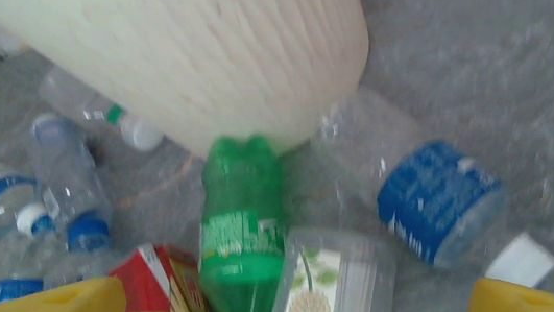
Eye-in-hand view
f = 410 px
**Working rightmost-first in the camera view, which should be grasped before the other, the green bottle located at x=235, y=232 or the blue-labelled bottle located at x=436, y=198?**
the blue-labelled bottle

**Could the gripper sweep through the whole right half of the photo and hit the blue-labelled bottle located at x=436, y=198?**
yes

